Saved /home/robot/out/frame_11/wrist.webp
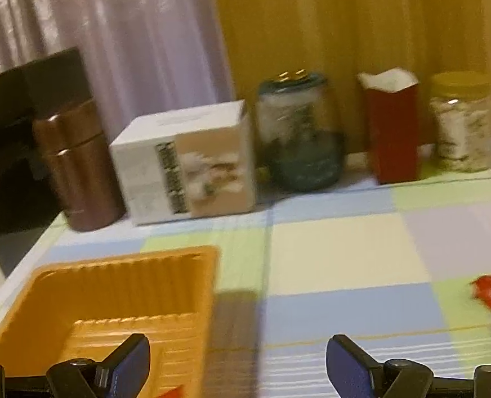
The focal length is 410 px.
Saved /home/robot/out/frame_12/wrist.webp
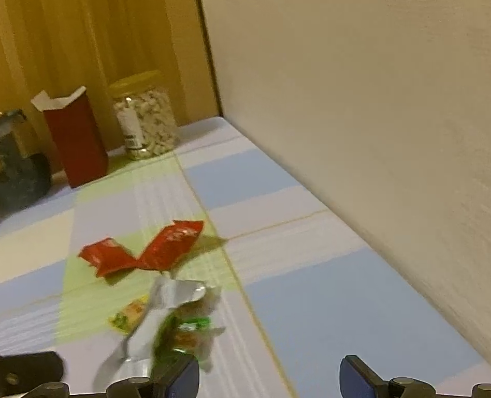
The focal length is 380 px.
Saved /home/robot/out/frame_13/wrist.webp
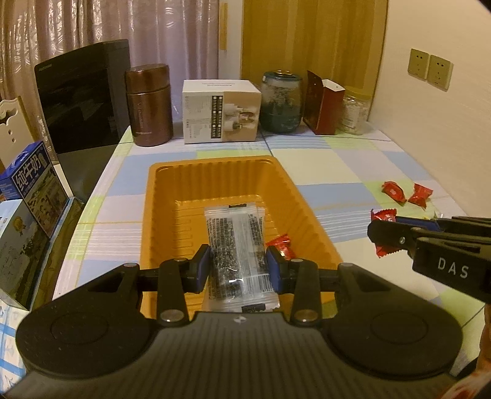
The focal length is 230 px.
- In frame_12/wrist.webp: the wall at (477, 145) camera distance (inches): 7.2
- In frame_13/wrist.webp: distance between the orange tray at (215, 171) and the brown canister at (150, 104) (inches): 10.2
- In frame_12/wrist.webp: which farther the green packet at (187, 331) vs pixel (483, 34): green packet at (187, 331)
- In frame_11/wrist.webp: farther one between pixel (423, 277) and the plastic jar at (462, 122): plastic jar at (462, 122)
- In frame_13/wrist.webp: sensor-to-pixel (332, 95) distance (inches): 21.1
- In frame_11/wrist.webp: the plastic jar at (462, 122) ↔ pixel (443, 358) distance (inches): 14.8
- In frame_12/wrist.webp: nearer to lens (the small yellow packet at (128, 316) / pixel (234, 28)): small yellow packet at (128, 316)
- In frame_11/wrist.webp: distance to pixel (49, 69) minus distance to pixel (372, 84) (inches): 11.9
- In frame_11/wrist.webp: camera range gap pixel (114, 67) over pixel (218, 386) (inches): 46.2
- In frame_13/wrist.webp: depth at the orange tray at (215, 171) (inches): 14.7
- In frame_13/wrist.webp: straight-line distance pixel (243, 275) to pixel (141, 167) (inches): 15.8
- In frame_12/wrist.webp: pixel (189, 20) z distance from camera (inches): 27.0
